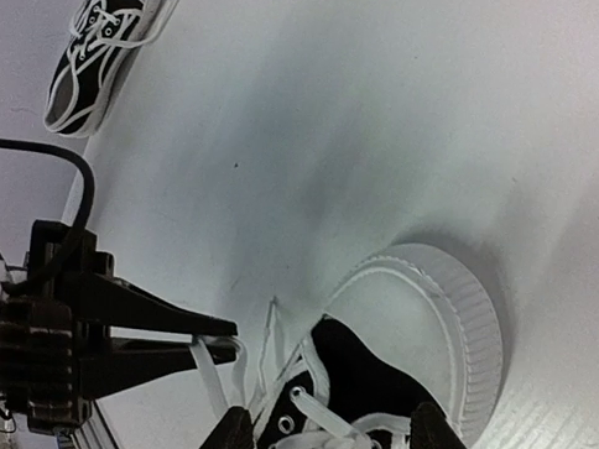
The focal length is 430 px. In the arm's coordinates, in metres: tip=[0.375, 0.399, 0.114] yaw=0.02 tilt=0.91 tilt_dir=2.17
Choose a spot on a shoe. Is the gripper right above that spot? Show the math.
Shoe: at (433, 324)
Going straight down, the gripper lands at: (452, 378)
Error right in the picture ≈ -0.007 m
Error up in the picture ≈ 0.021 m
Picture right, in the arm's axes = (cos(yaw), sin(yaw)) = (cos(0.02), sin(0.02)) = (1.000, 0.020)
Picture up, in the arm's axes = (-sin(yaw), cos(yaw)) = (-0.020, 1.000)
Move = error right · picture right + error up · picture up = -0.007 · (1.000, 0.020) + 0.021 · (-0.020, 1.000) = (-0.007, 0.021) m
Goal = tip + move = (0.375, 0.399) + (-0.007, 0.021) = (0.368, 0.420) m
Length of the move = √((-0.007)² + 0.021²) = 0.022 m
Lined up (within 0.02 m)? 0.022 ≥ 0.02, so no
